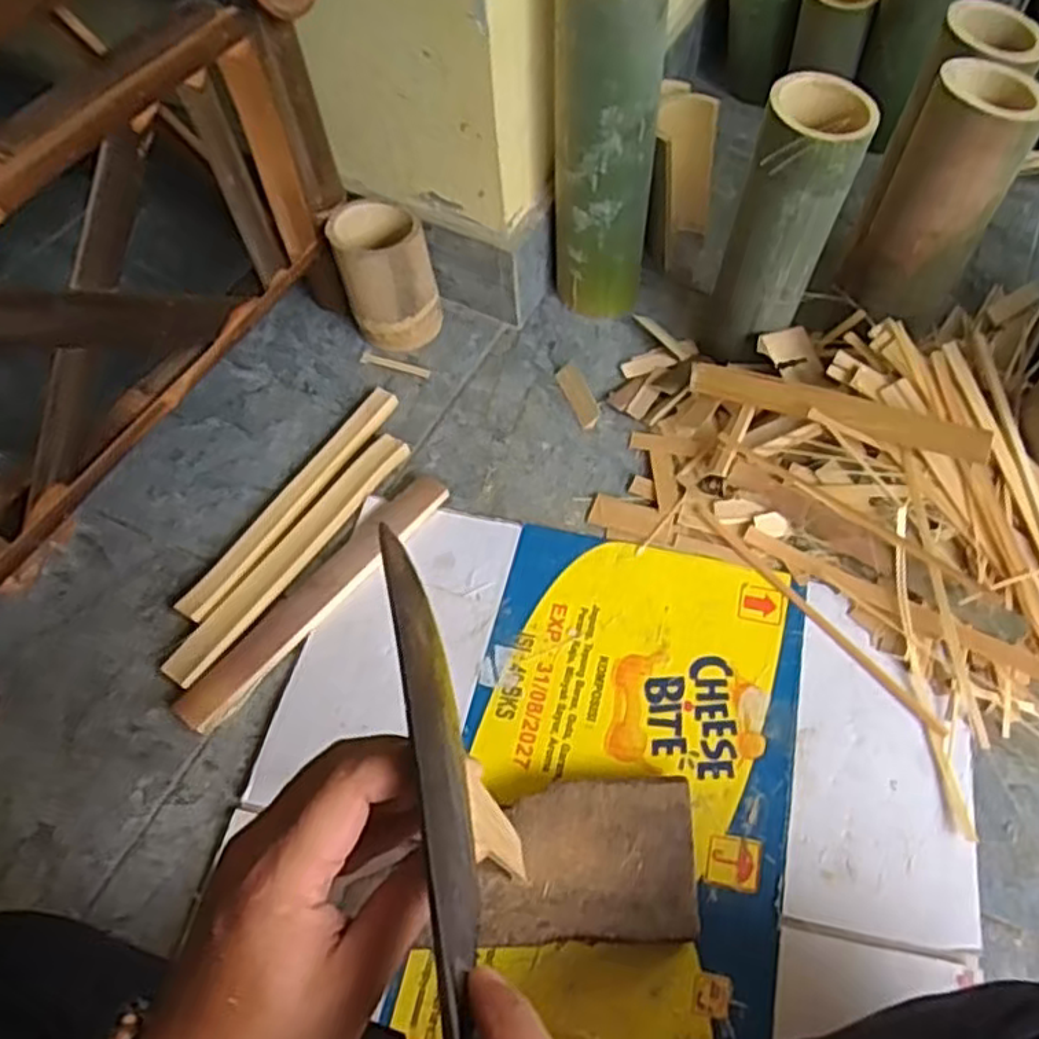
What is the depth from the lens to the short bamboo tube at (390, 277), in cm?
80.8
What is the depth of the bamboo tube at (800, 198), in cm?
72.3
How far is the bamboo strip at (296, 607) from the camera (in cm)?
68.9
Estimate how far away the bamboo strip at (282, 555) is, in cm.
70.5
